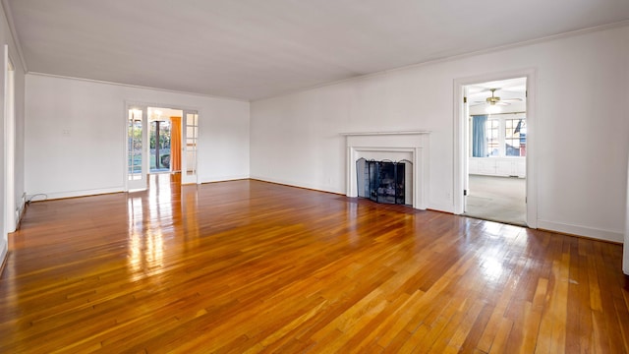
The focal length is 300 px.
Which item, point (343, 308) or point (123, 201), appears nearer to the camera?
point (343, 308)

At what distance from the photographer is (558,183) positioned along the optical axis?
3.97 metres

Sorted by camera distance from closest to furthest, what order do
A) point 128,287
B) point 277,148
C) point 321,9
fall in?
point 128,287
point 321,9
point 277,148

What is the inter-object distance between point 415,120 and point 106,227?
203 inches

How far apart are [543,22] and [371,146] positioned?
3204 millimetres

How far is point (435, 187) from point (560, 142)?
6.01 ft

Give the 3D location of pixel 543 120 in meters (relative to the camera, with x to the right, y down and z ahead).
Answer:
(3.07, -0.76, 4.03)

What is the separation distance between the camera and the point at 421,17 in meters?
3.37

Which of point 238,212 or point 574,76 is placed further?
point 238,212

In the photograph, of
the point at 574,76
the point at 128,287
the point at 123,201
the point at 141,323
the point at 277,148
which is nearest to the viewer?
the point at 141,323

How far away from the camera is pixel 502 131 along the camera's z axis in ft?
35.8

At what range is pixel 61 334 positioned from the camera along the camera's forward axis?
1788 millimetres

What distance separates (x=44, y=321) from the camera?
1928 millimetres

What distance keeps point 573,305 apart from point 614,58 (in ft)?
10.4

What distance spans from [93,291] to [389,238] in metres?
2.95

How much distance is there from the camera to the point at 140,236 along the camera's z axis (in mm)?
3738

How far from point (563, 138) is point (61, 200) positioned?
8.80 meters

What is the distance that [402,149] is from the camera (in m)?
5.60

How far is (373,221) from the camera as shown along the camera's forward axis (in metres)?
4.47

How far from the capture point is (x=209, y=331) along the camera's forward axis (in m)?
1.83

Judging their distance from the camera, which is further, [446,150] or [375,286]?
[446,150]

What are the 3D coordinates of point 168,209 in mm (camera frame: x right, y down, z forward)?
(-2555, 576, 5270)

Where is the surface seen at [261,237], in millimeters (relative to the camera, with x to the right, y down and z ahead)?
(-653, 750, 3736)
